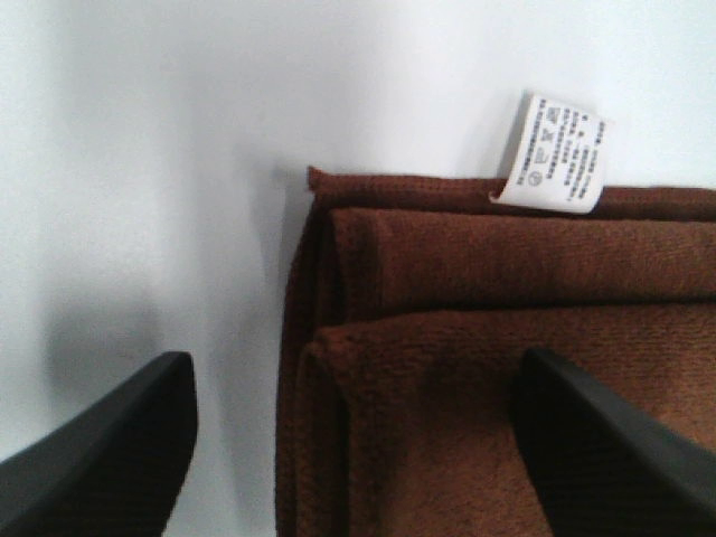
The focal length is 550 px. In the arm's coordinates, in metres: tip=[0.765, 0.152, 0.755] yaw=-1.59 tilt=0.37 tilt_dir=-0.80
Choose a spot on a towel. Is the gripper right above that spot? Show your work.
Towel: pixel (493, 369)
Spot straight below the gripper: (355, 389)
Error right in the image ≈ 0.028 m
Error up in the image ≈ 0.006 m
Image right, in the arm's axes = (cos(yaw), sin(yaw)) = (cos(-1.59), sin(-1.59)) = (-0.019, -1.000)
Image up, in the arm's axes = (-sin(yaw), cos(yaw)) = (1.000, -0.019)
Move = error right × image right + error up × image up = 0.028 × (-0.019, -1.000) + 0.006 × (1.000, -0.019) = (0.005, -0.028) m
Target = tip + move = (0.765, 0.152) + (0.005, -0.028) = (0.770, 0.124) m
Distance to move = √(0.005² + (-0.028)²) = 0.028 m
Lined up (within 0.02 m)? 0.028 ≥ 0.02, so no
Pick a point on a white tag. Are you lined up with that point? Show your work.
White tag: pixel (550, 152)
Spot straight below the gripper: (355, 389)
Error right in the image ≈ 0.059 m
Error up in the image ≈ 0.054 m
Image right, in the arm's axes = (cos(yaw), sin(yaw)) = (cos(-1.59), sin(-1.59)) = (-0.019, -1.000)
Image up, in the arm's axes = (-sin(yaw), cos(yaw)) = (1.000, -0.019)
Move = error right × image right + error up × image up = 0.059 × (-0.019, -1.000) + 0.054 × (1.000, -0.019) = (0.053, -0.060) m
Target = tip + move = (0.765, 0.152) + (0.053, -0.060) = (0.818, 0.092) m
Distance to move = √(0.053² + (-0.060)²) = 0.080 m
Lined up (within 0.02 m)? 0.080 ≥ 0.02, so no
